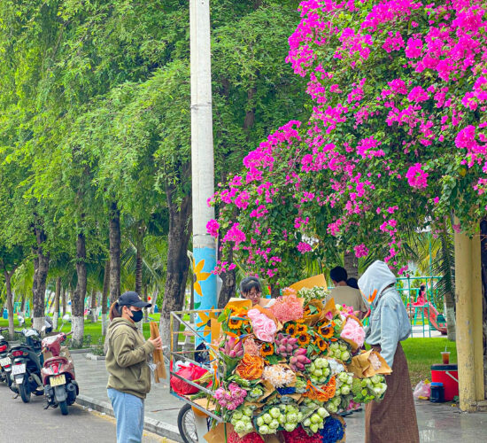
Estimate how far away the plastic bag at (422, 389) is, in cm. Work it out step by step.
Endpoints: (422, 380), (422, 399)
Physical size ≈ 28.6 cm
Size in pixels = 399 − 380 = 19 px
Focal length ≈ 730 px
Distance = focal length × physical size / size in pixels = 730 × 28.6 / 19 = 1098.8 cm
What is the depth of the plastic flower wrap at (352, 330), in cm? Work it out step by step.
Endpoints: (343, 324), (364, 339)
Physical size ≈ 18.4 cm
Size in pixels = √((364 − 343)² + (339 − 324)²) = 26 px
Distance = focal length × physical size / size in pixels = 730 × 18.4 / 26 = 516.6 cm
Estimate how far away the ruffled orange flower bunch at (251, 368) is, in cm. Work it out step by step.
Endpoints: (236, 367), (264, 367)
Physical size ≈ 18.7 cm
Size in pixels = 264 − 236 = 28 px
Distance = focal length × physical size / size in pixels = 730 × 18.7 / 28 = 487.5 cm
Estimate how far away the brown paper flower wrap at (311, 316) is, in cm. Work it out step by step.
Endpoints: (313, 299), (313, 326)
Physical size ≈ 19.2 cm
Size in pixels = 326 − 299 = 27 px
Distance = focal length × physical size / size in pixels = 730 × 19.2 / 27 = 519.1 cm
